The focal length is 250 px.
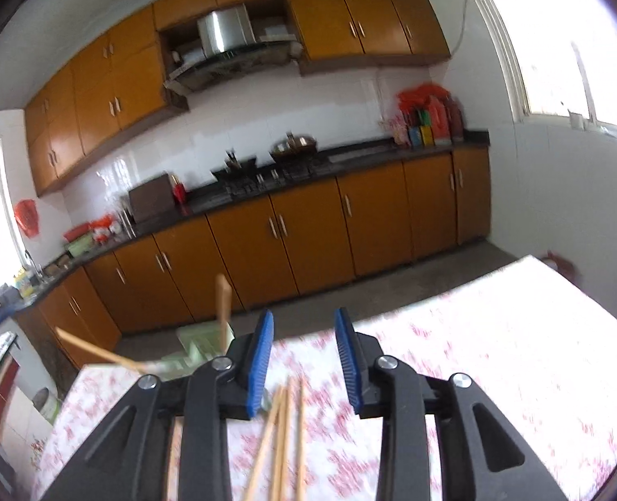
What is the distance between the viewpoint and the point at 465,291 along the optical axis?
439mm

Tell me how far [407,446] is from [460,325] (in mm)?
412

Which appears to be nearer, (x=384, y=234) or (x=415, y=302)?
(x=415, y=302)

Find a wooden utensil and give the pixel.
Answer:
(224, 307)

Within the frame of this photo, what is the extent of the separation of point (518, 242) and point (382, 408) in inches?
75.94

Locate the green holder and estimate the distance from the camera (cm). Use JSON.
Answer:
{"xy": [201, 348], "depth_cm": 30.0}

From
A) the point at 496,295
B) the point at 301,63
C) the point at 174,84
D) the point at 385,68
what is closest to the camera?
the point at 496,295

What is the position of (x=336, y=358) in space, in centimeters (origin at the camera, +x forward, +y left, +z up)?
(38.3, -4.6, -17.6)

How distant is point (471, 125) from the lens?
1.44 m

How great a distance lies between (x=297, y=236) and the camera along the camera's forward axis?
1446 mm

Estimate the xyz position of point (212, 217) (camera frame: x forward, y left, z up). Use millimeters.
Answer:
(1337, 541, 186)

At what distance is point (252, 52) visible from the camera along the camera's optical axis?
111.4 cm

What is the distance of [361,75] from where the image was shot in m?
1.60

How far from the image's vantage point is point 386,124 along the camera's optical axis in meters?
1.77

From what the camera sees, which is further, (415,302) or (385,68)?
(385,68)

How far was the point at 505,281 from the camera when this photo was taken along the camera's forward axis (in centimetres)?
41.9

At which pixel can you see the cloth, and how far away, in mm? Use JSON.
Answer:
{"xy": [489, 356], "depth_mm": 286}

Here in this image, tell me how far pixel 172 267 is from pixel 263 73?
5.033 ft

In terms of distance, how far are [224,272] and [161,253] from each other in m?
0.43

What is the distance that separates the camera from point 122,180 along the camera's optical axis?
166.8 centimetres
